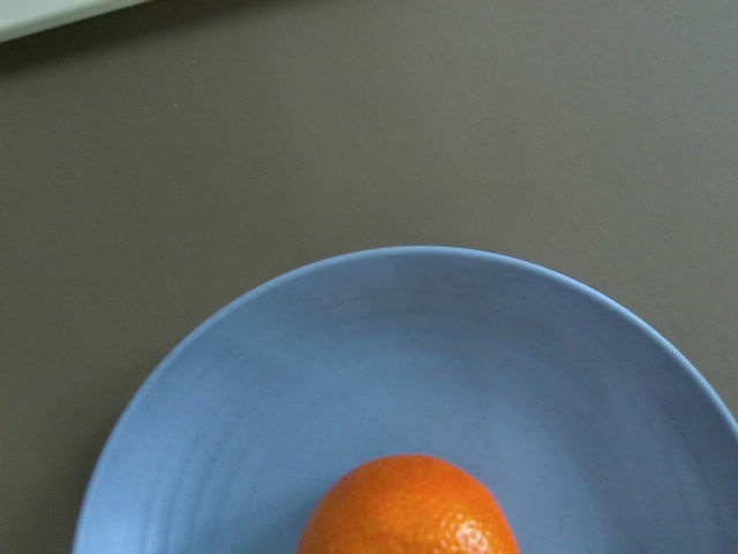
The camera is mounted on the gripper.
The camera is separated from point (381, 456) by 18.8 cm.
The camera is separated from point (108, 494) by 17.0 cm.
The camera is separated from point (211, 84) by 21.0 cm.
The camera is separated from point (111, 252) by 20.9 cm.
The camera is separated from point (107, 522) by 17.0 cm.
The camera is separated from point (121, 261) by 20.9 cm.
